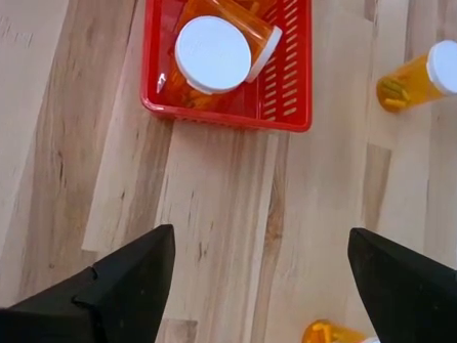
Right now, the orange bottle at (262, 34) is 18 cm from the gripper tips.
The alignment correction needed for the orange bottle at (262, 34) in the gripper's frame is 1 cm right and 8 cm up.
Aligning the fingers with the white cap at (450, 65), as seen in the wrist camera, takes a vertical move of 6 cm up.
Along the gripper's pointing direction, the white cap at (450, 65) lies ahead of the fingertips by 20 cm.
